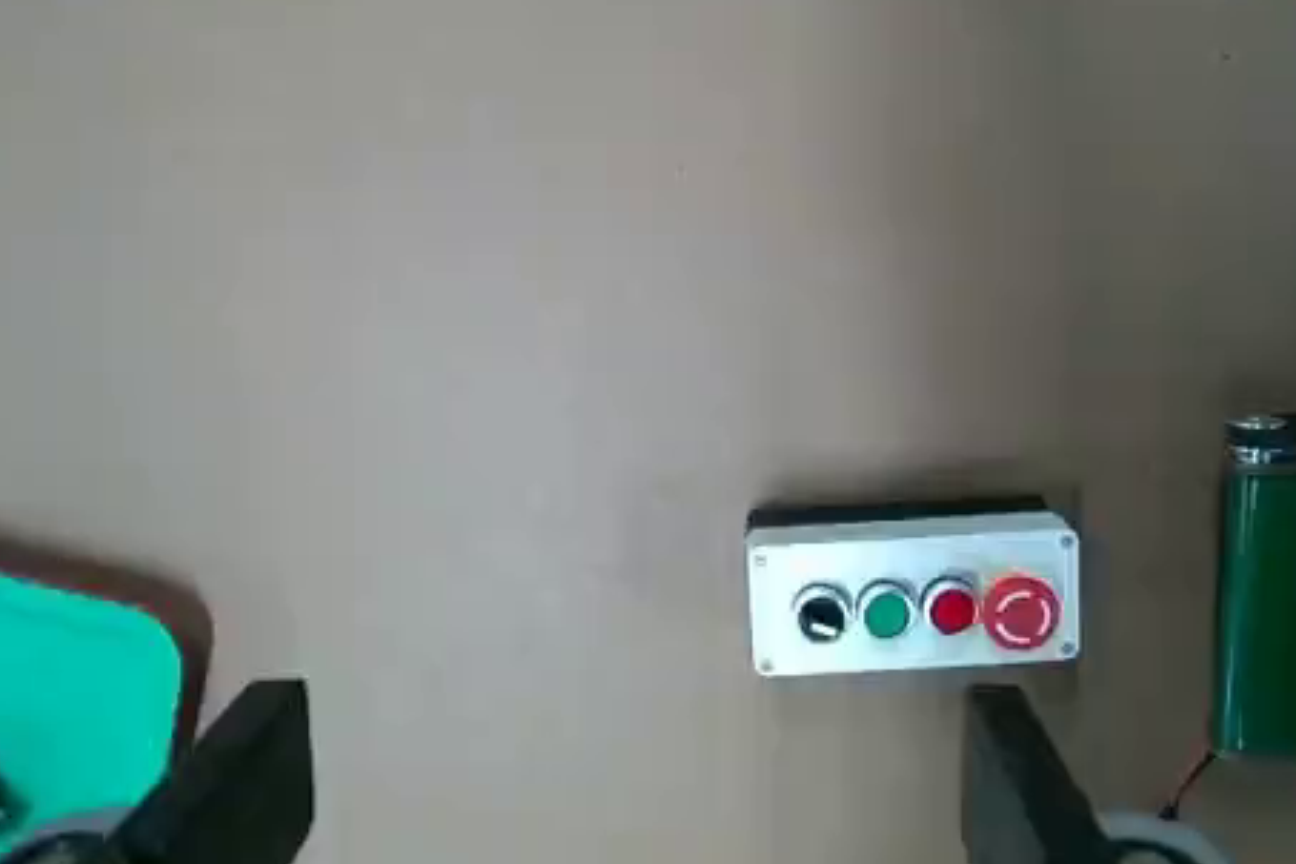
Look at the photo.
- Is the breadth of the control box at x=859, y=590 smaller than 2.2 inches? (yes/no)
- no
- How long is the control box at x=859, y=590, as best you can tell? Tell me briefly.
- 6.7 inches, roughly.
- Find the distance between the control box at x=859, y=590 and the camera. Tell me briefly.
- 22.5 inches, roughly.
